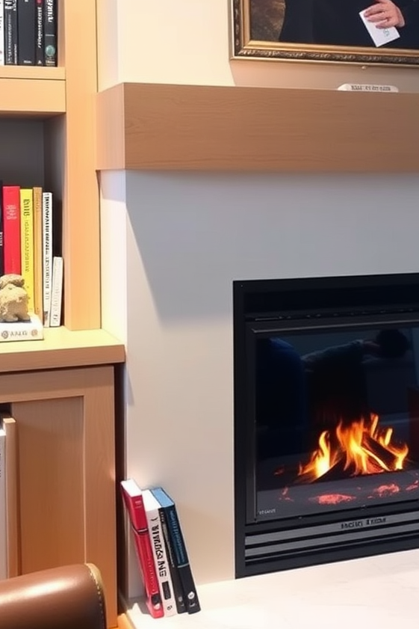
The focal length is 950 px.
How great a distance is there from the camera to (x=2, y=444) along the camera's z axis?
7.60 feet

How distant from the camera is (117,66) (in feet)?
7.83

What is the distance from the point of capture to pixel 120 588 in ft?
8.47

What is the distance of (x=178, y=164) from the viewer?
90.2 inches

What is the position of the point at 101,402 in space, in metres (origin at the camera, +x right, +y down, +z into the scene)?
(-0.27, 0.22, 2.42)

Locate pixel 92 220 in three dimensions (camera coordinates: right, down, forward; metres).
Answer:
(-0.32, -0.26, 2.62)

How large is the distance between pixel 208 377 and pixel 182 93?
0.74 meters

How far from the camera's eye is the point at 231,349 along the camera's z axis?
8.27ft

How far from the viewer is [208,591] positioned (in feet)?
8.33

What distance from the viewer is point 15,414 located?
7.75 ft

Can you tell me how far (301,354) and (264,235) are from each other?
37cm

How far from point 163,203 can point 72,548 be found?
90 centimetres

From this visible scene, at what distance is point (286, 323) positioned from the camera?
257 cm

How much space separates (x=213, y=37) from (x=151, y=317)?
737mm

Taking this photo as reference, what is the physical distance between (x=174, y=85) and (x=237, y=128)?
0.19m

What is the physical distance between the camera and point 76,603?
1.41 m

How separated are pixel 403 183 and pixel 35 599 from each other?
165 cm

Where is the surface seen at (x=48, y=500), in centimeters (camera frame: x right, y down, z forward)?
(-40, 46, 242)
